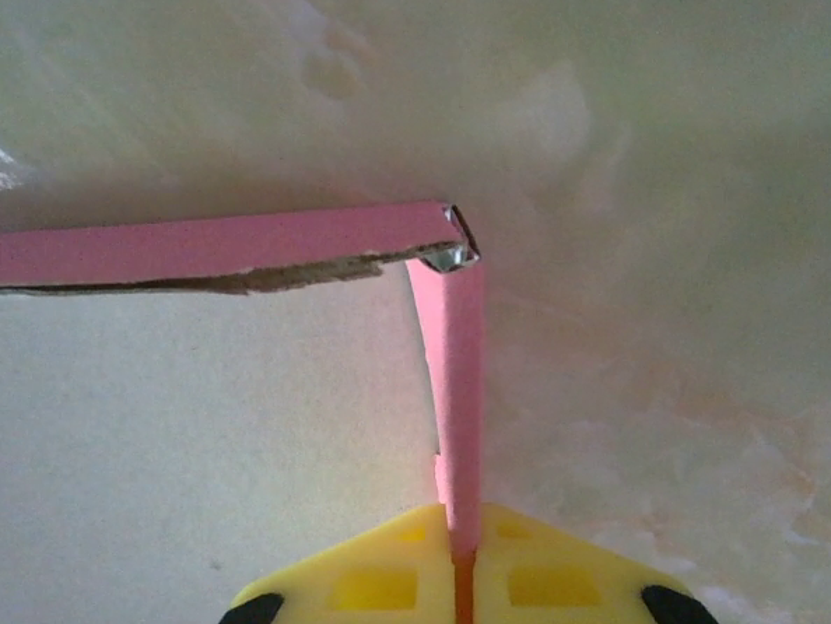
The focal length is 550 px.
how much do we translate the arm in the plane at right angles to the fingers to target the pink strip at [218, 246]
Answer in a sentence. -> The lateral and vertical move bringing the gripper in line with the pink strip at [218, 246] is 3.3 cm left and 5.0 cm up.
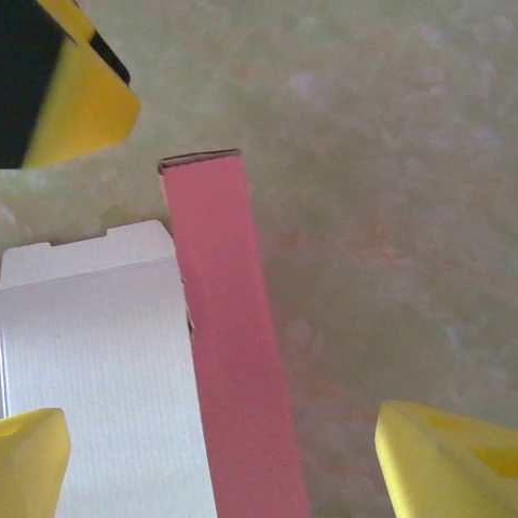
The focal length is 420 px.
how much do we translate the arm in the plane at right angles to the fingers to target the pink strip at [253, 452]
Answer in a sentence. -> The lateral and vertical move bringing the gripper in line with the pink strip is 1.0 cm right and 3.4 cm down.
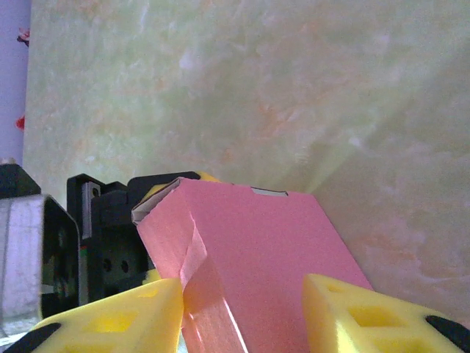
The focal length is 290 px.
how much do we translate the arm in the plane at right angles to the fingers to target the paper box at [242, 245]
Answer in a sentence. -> The lateral and vertical move bringing the gripper in line with the paper box is 0.0 cm right and 0.5 cm up.
